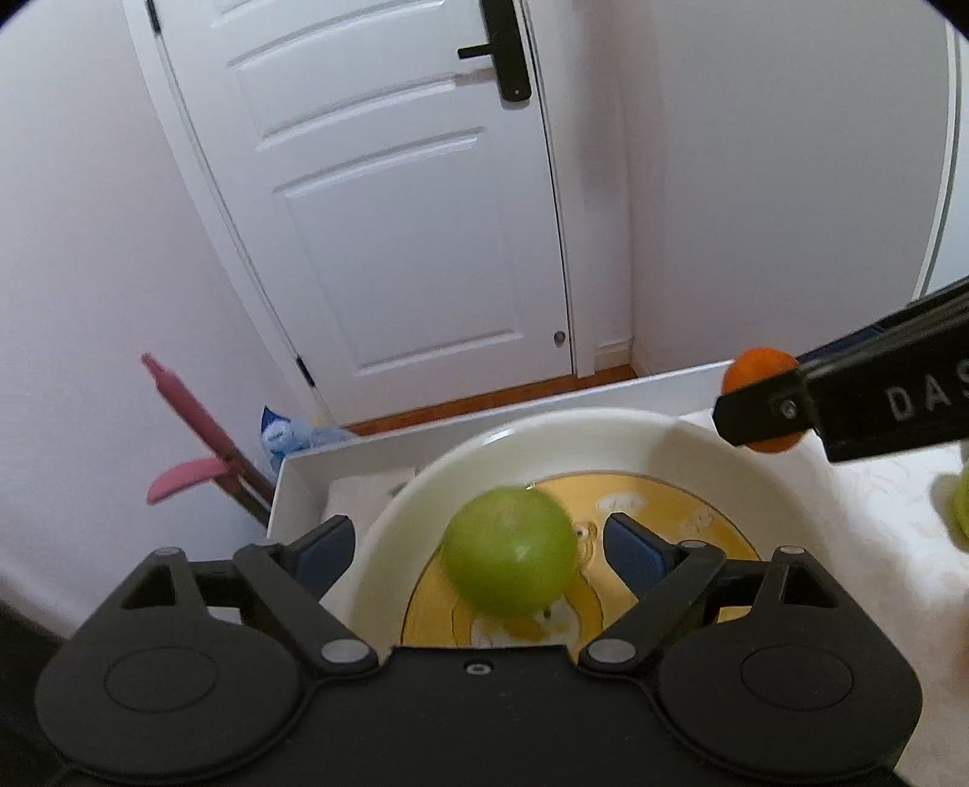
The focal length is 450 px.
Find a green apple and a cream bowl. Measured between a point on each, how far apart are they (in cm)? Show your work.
Green apple: at (510, 551), depth ≈ 15.1 cm
Cream bowl: at (677, 436), depth ≈ 19.8 cm
Offset across the image ≈ 9.0 cm
Depth offset = 19.8 − 15.1 = 4.7 cm
Distance = √(offset across the image² + depth offset²) = √(9.0² + 4.7²) = 10.2 cm
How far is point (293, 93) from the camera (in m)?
0.714
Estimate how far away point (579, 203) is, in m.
0.985
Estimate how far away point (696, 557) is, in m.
0.090
